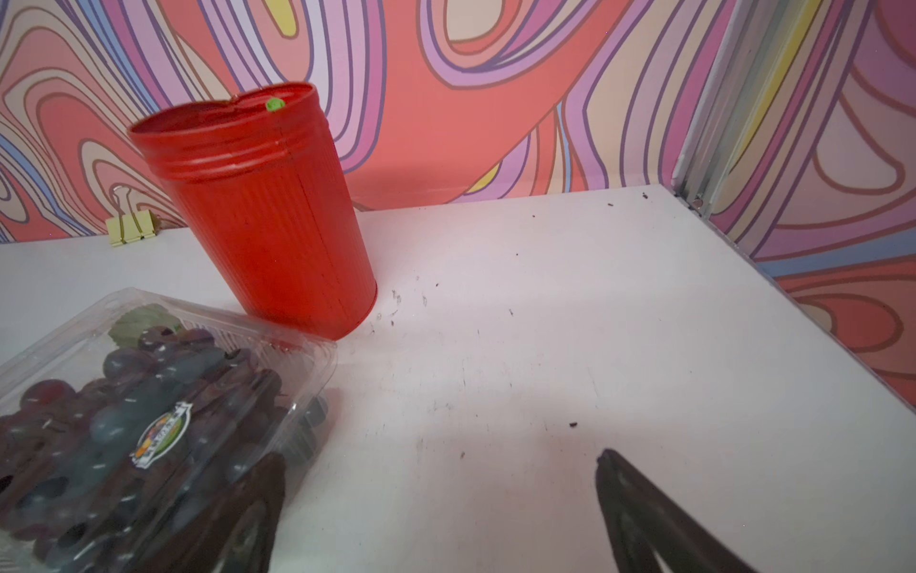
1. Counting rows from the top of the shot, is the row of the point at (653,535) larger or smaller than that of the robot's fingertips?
larger
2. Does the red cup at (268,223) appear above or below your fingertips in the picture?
above
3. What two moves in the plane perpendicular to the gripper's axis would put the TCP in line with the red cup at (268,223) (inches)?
left by 4.3 inches and up by 1.2 inches
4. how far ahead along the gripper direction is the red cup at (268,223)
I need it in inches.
5.2 inches
